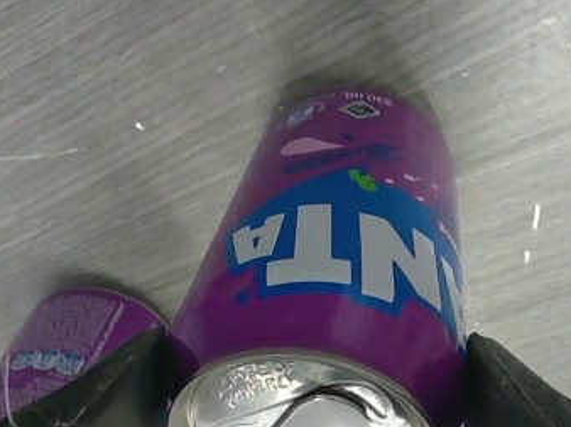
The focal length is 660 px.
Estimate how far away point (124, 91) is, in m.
0.22
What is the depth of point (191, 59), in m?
0.21
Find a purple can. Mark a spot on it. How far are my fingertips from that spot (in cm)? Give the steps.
Where the fingertips would meet: at (311, 346), depth ≈ 14.9 cm
Purple can: at (318, 326), depth ≈ 11.7 cm
Ahead = object depth − fingertip depth = 11.7 − 14.9 = -3.2 cm
Right of the fingertips ≈ 0.2 cm
Down from the fingertips ≈ -0.7 cm
Total distance = √(ahead² + right² + down²) = √((-3.2)² + 0.2² + (-0.7)²) = 3.3 cm
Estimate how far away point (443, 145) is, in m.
0.20
